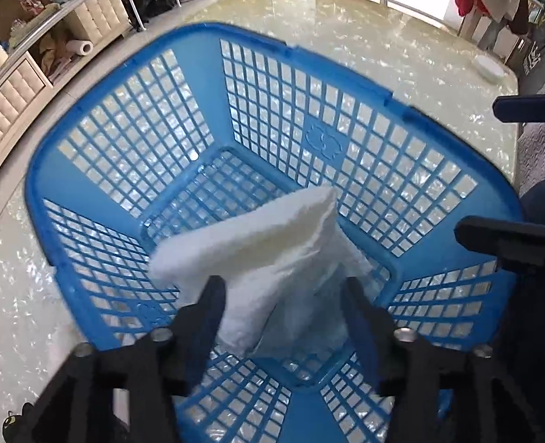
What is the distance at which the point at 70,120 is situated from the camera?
14.4 cm

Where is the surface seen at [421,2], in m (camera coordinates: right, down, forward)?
(0.911, -1.347, 1.099)

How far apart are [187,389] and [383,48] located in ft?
1.418

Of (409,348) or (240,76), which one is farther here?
(240,76)

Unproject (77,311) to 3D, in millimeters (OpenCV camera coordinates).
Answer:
(-88, 42, 96)

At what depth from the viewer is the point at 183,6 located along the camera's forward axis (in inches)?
49.66

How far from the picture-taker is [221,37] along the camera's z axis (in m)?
0.167

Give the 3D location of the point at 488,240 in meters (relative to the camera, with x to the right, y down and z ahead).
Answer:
(0.091, 0.009, 0.090)

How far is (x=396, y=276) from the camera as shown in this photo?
8.47 inches

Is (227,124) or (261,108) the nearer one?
(261,108)

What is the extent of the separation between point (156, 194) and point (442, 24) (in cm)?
186.6

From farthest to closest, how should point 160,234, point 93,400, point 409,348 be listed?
point 160,234 > point 409,348 > point 93,400

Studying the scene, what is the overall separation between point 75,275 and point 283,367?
6.28 inches

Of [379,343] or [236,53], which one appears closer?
[379,343]

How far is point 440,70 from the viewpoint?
29.8cm

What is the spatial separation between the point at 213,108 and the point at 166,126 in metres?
0.047

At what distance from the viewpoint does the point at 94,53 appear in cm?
106.6

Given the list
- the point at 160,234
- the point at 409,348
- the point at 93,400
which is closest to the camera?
the point at 93,400

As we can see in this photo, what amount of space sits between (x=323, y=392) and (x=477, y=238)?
6.20 inches

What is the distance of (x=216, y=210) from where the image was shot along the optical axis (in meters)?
0.251

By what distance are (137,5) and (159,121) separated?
1.661 m

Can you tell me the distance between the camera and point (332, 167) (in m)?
0.200

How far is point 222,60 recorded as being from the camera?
0.613ft
